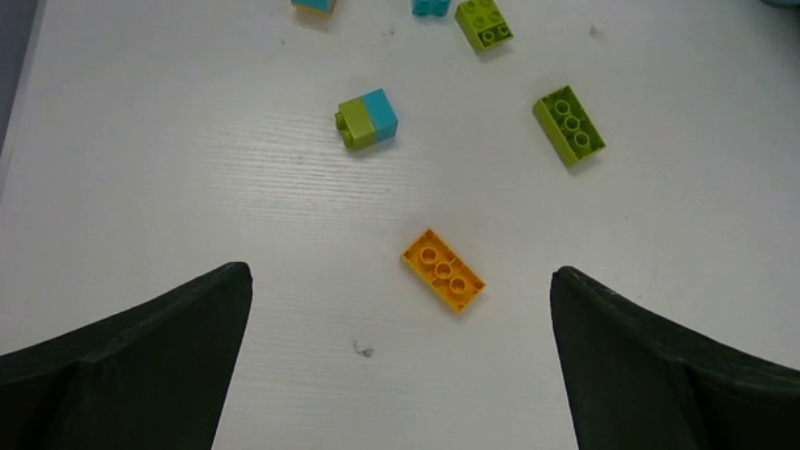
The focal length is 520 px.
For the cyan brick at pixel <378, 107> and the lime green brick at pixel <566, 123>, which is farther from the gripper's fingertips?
lime green brick
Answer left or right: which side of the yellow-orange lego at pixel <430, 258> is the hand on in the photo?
left
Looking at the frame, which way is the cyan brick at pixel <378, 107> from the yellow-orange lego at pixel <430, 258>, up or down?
up
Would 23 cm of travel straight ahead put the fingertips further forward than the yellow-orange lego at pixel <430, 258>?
yes
